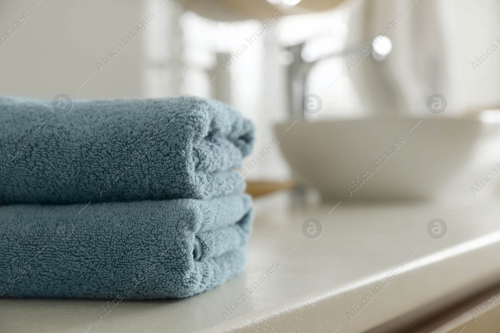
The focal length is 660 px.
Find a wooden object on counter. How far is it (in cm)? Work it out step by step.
Pixel: (268, 187)
Edge pixels: (245, 190), (296, 184)
Size in the image = √((296 - 245)² + (190 - 184)²) = 51 px
Physical size ≈ 8.0 cm
Depth = focal length · physical size / size in the image = 660 · 8.0 / 51 = 103.5 cm
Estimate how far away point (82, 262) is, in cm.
58.5
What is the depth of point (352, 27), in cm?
131.7
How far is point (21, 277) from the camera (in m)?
0.591
